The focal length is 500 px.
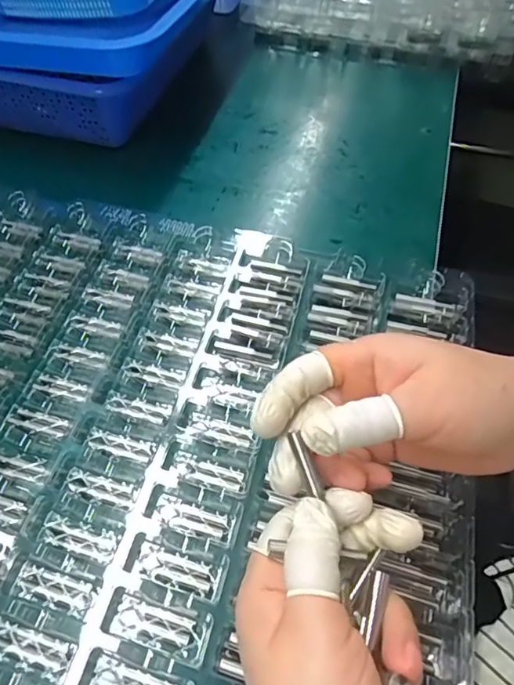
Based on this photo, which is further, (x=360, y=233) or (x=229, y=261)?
(x=360, y=233)

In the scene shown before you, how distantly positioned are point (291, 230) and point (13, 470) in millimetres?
311

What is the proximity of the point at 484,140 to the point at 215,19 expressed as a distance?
1.523m

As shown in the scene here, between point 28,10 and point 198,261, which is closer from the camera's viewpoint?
point 198,261

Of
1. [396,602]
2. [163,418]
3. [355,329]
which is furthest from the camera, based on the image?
[355,329]

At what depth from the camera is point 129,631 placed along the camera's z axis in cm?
25.8

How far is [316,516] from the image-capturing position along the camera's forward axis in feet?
0.703

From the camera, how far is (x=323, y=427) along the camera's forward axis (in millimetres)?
222

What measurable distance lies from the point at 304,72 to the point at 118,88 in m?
0.327

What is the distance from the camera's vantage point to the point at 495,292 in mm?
607

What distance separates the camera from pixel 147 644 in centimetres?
25.4

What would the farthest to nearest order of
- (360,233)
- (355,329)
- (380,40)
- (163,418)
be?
1. (380,40)
2. (360,233)
3. (355,329)
4. (163,418)

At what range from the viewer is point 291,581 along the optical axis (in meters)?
0.196

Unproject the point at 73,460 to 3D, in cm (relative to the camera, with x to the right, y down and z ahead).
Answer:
(-12.0, 7.7, 31.1)

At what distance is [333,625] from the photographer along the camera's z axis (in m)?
0.185

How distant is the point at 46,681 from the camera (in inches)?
9.41

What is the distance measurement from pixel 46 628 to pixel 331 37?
72.2 cm

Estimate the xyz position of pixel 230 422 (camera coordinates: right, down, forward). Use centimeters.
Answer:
(-1.9, 5.5, 33.6)

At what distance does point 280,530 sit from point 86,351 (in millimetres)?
209

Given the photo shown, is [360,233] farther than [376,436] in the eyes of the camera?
Yes

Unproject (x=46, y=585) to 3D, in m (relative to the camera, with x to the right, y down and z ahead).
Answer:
(-0.119, 0.136, 0.267)

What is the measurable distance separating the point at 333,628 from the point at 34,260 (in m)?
0.366

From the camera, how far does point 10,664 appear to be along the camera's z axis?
0.243 meters
